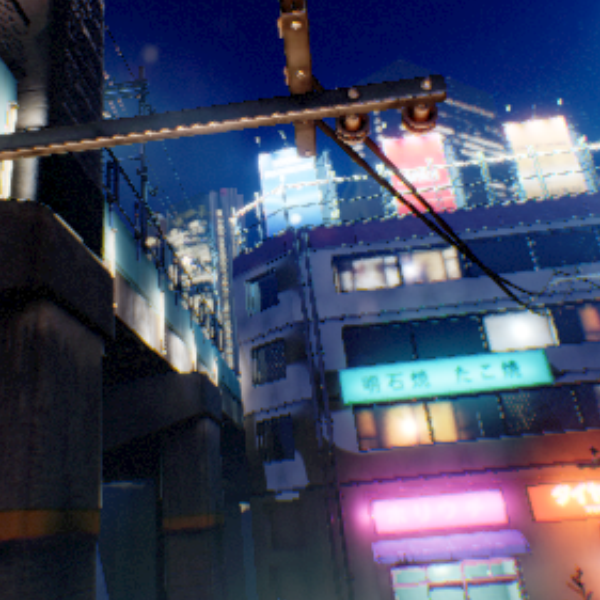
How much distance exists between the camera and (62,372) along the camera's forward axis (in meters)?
10.5

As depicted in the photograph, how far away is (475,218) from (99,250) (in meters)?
20.1

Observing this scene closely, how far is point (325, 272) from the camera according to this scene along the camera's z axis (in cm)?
2896

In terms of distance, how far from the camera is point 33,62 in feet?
36.6

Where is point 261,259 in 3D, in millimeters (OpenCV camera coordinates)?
(-1797, -2033, 30526)

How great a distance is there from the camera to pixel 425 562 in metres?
26.5

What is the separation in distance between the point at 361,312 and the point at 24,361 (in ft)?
65.1

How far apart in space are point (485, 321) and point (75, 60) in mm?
20861

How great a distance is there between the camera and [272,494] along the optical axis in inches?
1121

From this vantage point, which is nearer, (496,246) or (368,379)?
(368,379)

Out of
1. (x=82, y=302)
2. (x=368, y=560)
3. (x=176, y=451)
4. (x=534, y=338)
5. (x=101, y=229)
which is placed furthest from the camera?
(x=534, y=338)

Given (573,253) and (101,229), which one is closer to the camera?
(101,229)

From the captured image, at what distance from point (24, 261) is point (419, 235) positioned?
2166 centimetres

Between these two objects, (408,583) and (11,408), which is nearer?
(11,408)

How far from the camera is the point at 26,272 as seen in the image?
9.56 metres

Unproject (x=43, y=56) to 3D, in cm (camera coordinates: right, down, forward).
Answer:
(-456, -432, 1118)

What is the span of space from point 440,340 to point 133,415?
12674 mm

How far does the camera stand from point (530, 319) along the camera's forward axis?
28.7m

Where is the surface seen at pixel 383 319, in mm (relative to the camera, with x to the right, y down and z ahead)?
(3208, 468, 28356)

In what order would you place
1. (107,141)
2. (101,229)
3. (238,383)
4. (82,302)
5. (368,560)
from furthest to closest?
(238,383)
(368,560)
(101,229)
(82,302)
(107,141)

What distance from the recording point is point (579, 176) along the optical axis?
3154 centimetres

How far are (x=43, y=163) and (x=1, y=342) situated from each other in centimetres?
292

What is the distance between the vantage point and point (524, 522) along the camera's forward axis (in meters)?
26.6
